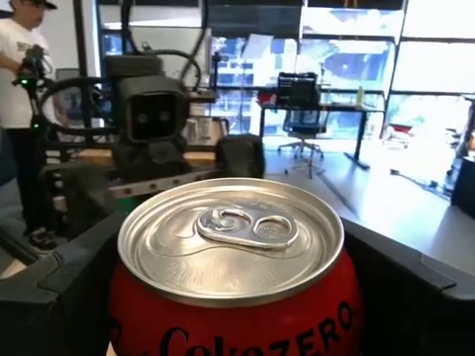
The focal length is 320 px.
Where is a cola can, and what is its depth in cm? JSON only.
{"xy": [235, 285], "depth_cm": 6.6}
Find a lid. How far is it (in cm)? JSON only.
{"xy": [232, 240], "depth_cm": 7.6}
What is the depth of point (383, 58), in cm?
406.3
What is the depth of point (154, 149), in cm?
28.0
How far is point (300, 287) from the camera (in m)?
0.064
